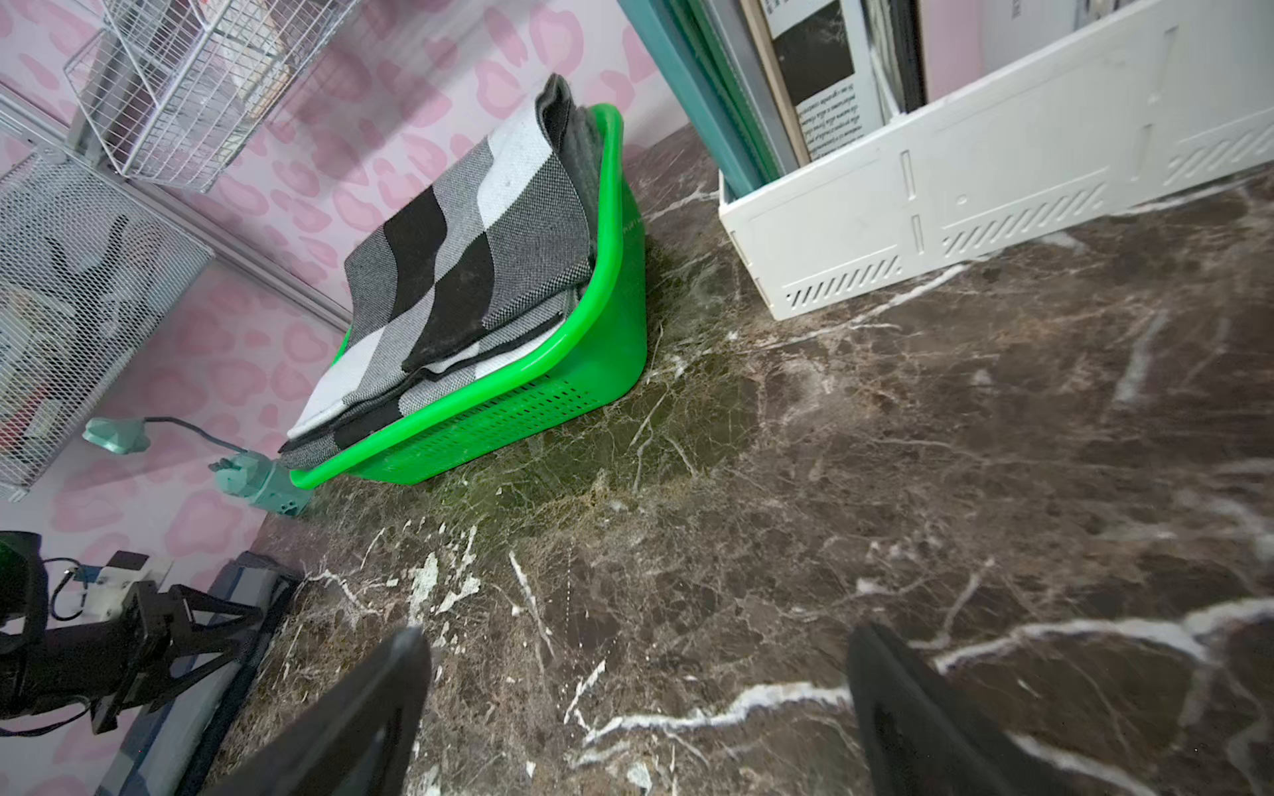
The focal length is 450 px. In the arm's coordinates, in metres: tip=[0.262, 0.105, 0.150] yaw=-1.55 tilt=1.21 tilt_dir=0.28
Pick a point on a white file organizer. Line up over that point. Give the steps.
White file organizer: pixel (1134, 111)
Spot straight below the gripper: (823, 715)
Error right in the picture ~ 0.181 m
Error up in the picture ~ 0.170 m
Picture right, in the arm's axes = (cos(yaw), sin(yaw)) = (cos(-1.55), sin(-1.55)) = (0.021, -1.000)
Picture up, in the arm's axes = (-sin(yaw), cos(yaw)) = (1.000, 0.021)
Move = error right * picture right + error up * picture up = 0.181 * (0.021, -1.000) + 0.170 * (1.000, 0.021) = (0.174, -0.177) m
New position = tip + move = (0.262, 0.105) + (0.174, -0.177) = (0.436, -0.072) m
Distance to move = sqrt(0.174**2 + (-0.177)**2) = 0.248 m
Already lined up (within 0.02 m)? 0.248 >= 0.02, so no
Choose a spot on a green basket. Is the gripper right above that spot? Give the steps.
Green basket: pixel (586, 366)
Spot straight below the gripper: (823, 715)
Error right in the picture ~ -0.087 m
Error up in the picture ~ 0.176 m
Picture right, in the arm's axes = (cos(yaw), sin(yaw)) = (cos(-1.55), sin(-1.55)) = (0.021, -1.000)
Picture up, in the arm's axes = (-sin(yaw), cos(yaw)) = (1.000, 0.021)
Move = error right * picture right + error up * picture up = -0.087 * (0.021, -1.000) + 0.176 * (1.000, 0.021) = (0.174, 0.091) m
New position = tip + move = (0.262, 0.105) + (0.174, 0.091) = (0.436, 0.196) m
Distance to move = sqrt(0.174**2 + 0.091**2) = 0.196 m
Lined up (within 0.02 m)? 0.196 >= 0.02, so no
